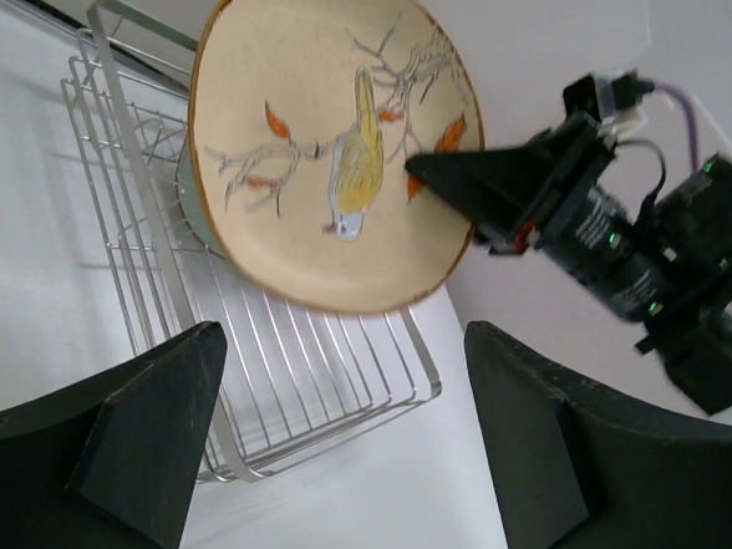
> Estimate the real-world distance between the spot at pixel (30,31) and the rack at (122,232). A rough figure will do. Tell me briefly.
Just about 22 cm.
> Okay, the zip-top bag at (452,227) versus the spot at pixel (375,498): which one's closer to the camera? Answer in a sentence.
No zip-top bag in view, so I can't say.
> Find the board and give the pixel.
I can't tell, because I don't see any board.
